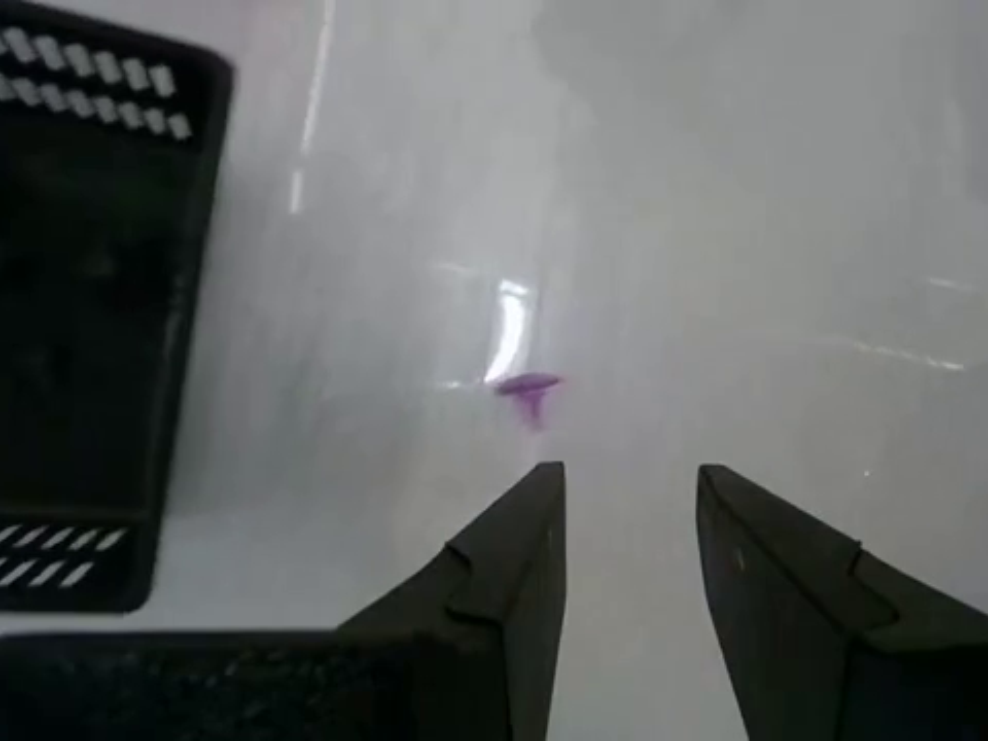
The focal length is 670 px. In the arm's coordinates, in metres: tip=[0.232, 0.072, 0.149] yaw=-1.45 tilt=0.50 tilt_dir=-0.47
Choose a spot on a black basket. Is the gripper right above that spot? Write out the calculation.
Black basket: pixel (66, 106)
Spot straight below the gripper: (485, 450)
Gap right in the picture ≈ -0.136 m
Gap up in the picture ≈ 0.110 m
Picture right, in the arm's axes = (cos(yaw), sin(yaw)) = (cos(-1.45), sin(-1.45)) = (0.121, -0.993)
Picture up, in the arm's axes = (-sin(yaw), cos(yaw)) = (0.993, 0.121)
Move = gap right × picture right + gap up × picture up = -0.136 × (0.121, -0.993) + 0.110 × (0.993, 0.121) = (0.093, 0.148) m
Goal = tip + move = (0.232, 0.072) + (0.093, 0.148) = (0.325, 0.220) m
Distance to move = √(0.093² + 0.148²) = 0.175 m
Lined up (within 0.02 m)? 0.175 ≥ 0.02, so no
